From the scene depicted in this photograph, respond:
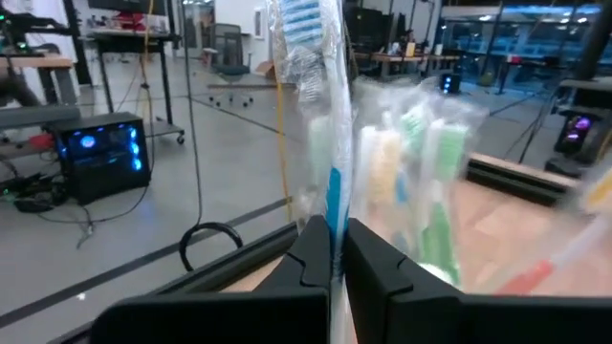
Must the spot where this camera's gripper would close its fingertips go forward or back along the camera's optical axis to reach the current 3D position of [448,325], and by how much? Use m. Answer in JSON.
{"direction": "back", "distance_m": 0.071}

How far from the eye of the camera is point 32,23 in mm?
2023

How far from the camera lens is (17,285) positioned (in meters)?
1.324

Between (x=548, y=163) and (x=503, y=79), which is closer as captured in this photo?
(x=548, y=163)

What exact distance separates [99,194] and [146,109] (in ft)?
4.744

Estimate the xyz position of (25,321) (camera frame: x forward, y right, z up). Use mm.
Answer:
(1170, -1078, -557)

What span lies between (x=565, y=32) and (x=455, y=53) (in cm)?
143.0

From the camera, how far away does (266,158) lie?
2.757m

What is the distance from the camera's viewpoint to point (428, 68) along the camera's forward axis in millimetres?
4978

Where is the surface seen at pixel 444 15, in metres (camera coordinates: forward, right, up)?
(4.897, 2.163, 2.545)

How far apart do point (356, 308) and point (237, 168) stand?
2.498m

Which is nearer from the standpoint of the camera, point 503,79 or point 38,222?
point 38,222

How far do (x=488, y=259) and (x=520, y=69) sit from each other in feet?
18.537

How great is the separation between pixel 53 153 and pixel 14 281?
1.072 m

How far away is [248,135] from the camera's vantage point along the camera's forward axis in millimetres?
3278

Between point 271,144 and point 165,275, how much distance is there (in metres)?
1.848

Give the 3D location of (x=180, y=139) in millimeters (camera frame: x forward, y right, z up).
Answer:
(2952, -1226, 346)

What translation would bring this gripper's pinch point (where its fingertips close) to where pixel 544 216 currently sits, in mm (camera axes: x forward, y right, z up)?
(326, 325, -39)

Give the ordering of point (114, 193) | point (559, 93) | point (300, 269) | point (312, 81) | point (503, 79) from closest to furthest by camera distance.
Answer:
point (300, 269), point (312, 81), point (559, 93), point (114, 193), point (503, 79)

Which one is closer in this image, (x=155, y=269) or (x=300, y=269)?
(x=300, y=269)

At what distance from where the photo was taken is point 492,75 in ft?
16.076

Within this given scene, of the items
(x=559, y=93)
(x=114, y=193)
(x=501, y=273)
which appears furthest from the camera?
(x=114, y=193)

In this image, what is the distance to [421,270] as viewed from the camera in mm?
67

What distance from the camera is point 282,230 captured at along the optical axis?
33.2cm

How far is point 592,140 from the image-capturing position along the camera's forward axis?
9.353ft

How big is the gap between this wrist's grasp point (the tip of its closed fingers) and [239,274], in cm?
20.7

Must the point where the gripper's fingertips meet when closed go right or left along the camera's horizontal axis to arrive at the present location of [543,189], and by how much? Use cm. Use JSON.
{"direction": "right", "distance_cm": 35.6}
